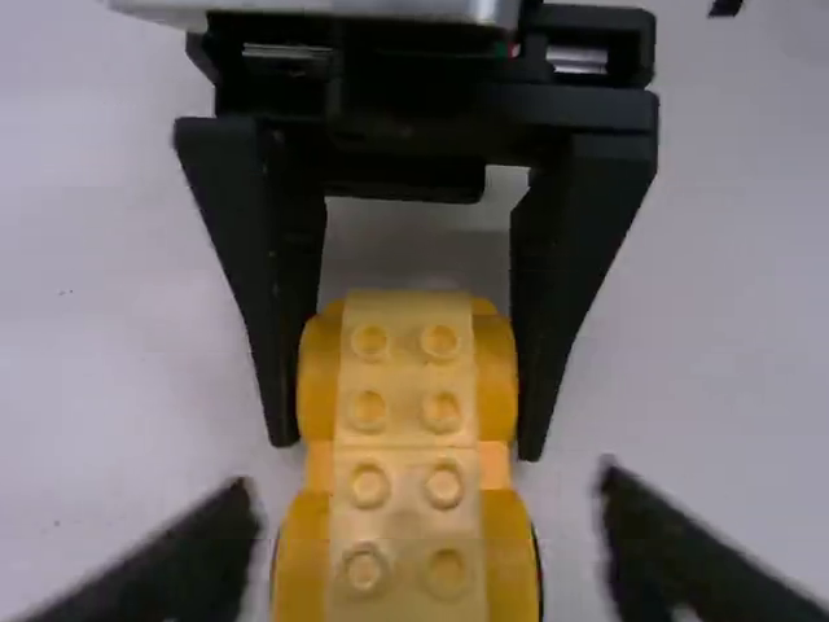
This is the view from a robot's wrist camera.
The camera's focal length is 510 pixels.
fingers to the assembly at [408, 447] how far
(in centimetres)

Around 1.4 centimeters.

